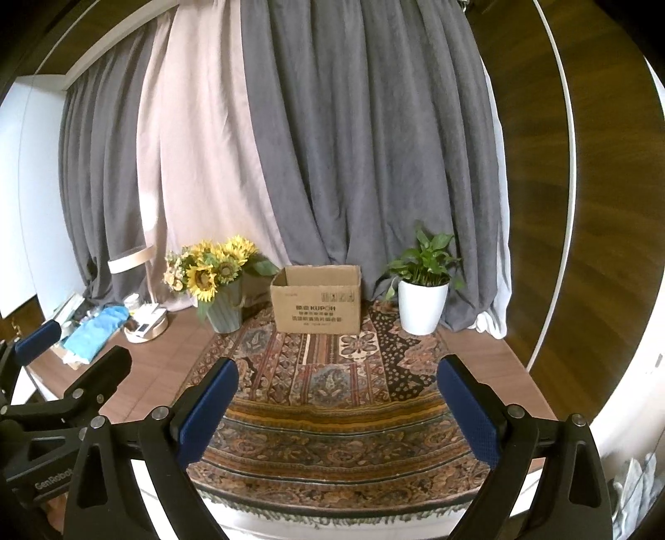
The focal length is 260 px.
Seen from the camera, pixel (233, 202) lies at a depth of 68.9 cm.
The camera is separated from pixel (235, 442) by 37.3 cm.
Going straight from pixel (238, 164) to pixel (235, 442) covers 70.2 cm.
The estimated depth of pixel (134, 355) from the camera is 57.5 cm.
The range from the camera to pixel (476, 436) is 6.7 cm.
Pixel (483, 177) lies at roughly 50.5 cm from the camera.
The distance from the camera to pixel (238, 164) is 65.0 cm.
